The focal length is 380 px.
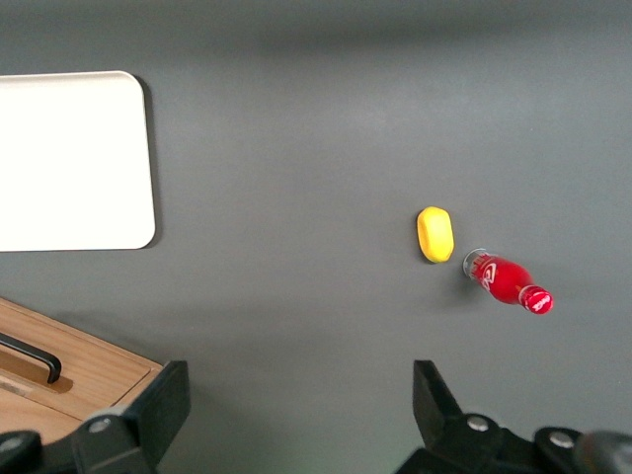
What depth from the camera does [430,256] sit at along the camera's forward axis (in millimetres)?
556

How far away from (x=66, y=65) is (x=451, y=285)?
679 mm

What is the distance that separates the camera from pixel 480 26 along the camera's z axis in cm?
54.3

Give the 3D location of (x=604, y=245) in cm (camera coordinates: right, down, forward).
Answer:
(43.2, 1.2, 57.2)

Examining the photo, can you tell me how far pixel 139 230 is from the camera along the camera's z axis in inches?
23.56

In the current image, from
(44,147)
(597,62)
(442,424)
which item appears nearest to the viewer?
(442,424)

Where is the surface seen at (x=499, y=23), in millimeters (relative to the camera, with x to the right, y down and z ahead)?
(257, -308, 541)

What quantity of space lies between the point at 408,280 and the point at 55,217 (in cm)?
56.7

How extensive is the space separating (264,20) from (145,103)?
0.711 ft

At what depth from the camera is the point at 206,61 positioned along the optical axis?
1.850 feet

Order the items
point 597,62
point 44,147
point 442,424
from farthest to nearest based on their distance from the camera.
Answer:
point 44,147 > point 597,62 > point 442,424

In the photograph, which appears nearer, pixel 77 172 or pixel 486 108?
pixel 486 108

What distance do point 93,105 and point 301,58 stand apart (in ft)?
1.071

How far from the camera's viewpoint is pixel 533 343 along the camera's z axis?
59.7cm

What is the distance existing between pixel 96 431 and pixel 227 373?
0.564 meters

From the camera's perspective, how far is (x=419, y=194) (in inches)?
22.61

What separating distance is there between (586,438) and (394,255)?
50.3cm

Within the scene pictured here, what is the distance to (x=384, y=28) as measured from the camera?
54.9cm

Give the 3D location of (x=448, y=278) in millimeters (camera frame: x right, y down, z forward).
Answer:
(199, 64, 589)

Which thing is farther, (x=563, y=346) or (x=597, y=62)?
(x=563, y=346)

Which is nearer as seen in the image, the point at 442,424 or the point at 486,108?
the point at 442,424

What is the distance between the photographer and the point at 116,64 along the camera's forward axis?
569mm

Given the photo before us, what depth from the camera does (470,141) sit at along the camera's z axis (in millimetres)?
562
